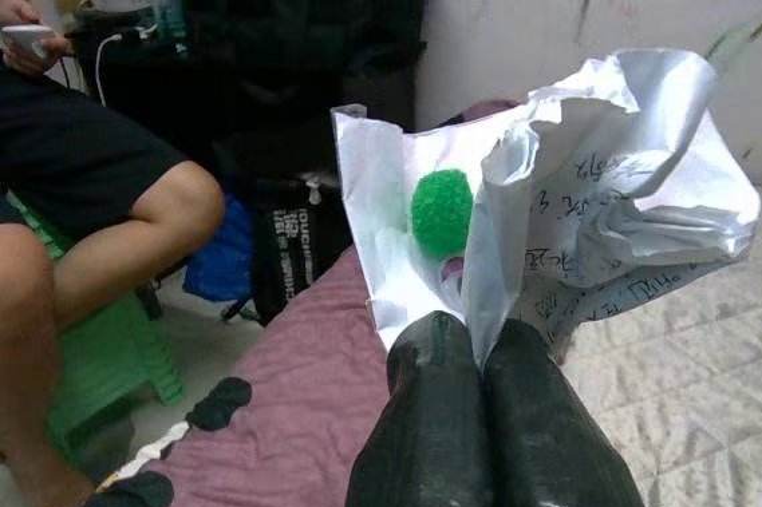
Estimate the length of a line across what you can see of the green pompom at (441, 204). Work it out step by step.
Physical size ≈ 2.0 cm
Opposite edges: (441, 170), (441, 260)
Size in pixels = 260 - 170 = 90 px
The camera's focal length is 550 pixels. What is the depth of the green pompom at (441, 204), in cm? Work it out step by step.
Distance from the camera = focal length · physical size / size in pixels = 550 · 2.0 / 90 = 12.2 cm
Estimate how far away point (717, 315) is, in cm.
77.0
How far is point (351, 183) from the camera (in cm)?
12.2
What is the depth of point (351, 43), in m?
0.98
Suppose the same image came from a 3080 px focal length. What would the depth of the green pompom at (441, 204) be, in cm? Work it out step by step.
Distance from the camera = focal length · physical size / size in pixels = 3080 · 2.0 / 90 = 68.4 cm
